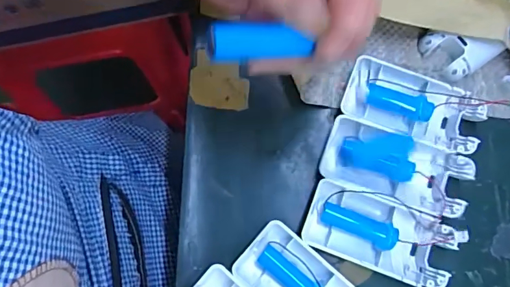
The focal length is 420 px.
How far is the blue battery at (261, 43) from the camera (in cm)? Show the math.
Endpoints: (207, 41), (314, 41)
True size ≈ 4.7 cm
Apparent size = 314 − 207 = 107 px
Distance from the camera = focal length × true size ÷ apparent size = 420 × 4.7 ÷ 107 = 18.4 cm
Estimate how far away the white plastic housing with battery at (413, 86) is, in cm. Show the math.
Endpoints: (350, 73), (486, 119)
True size ≈ 9.8 cm
Apparent size = √((486 − 350)² + (119 − 73)²) = 144 px
Distance from the camera = focal length × true size ÷ apparent size = 420 × 9.8 ÷ 144 = 28.6 cm
